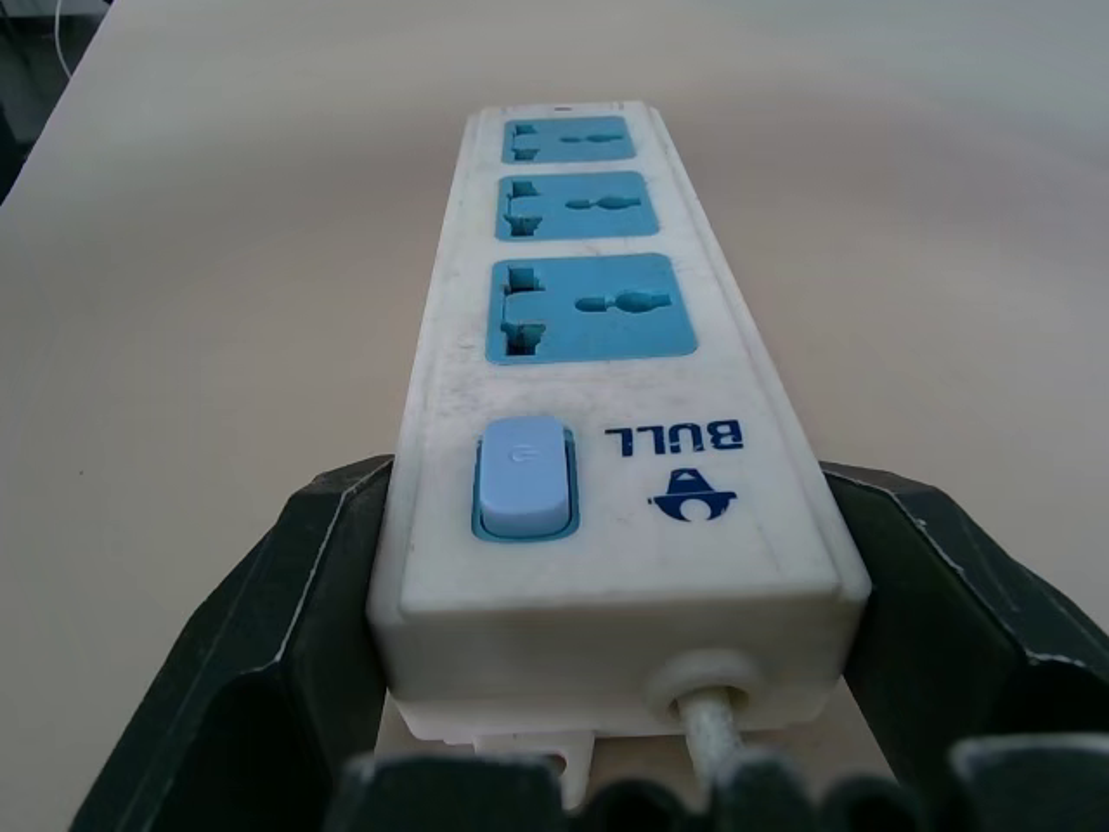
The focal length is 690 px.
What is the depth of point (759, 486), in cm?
8.0
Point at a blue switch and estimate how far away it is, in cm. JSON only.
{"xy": [522, 494], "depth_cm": 7.7}
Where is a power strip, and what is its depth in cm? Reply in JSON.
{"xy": [614, 538], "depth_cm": 7.5}
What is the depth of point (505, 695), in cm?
7.9
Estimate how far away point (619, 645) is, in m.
0.073
